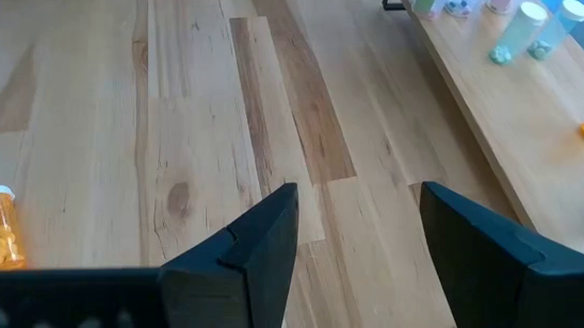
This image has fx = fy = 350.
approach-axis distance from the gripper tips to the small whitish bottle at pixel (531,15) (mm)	244
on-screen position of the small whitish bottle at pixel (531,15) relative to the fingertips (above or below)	above
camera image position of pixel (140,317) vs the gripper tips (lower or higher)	lower
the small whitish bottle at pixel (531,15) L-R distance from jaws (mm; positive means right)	+174
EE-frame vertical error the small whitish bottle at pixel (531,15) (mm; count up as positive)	+50
